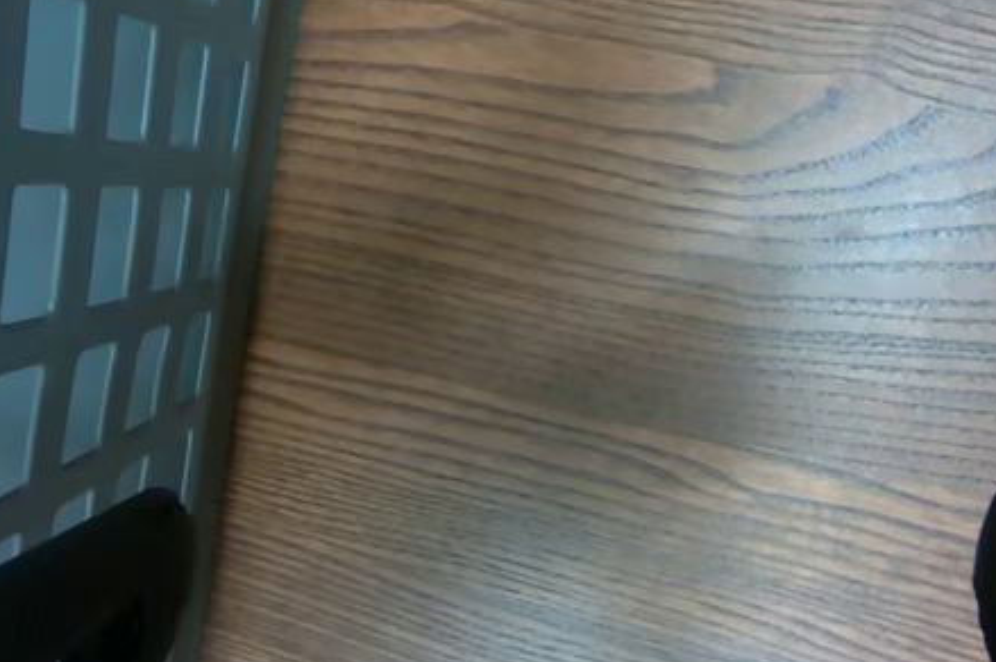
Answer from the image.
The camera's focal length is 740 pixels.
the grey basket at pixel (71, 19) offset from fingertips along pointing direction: 76mm
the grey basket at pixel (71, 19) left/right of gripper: left
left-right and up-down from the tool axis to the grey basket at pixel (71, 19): left 96mm, up 54mm
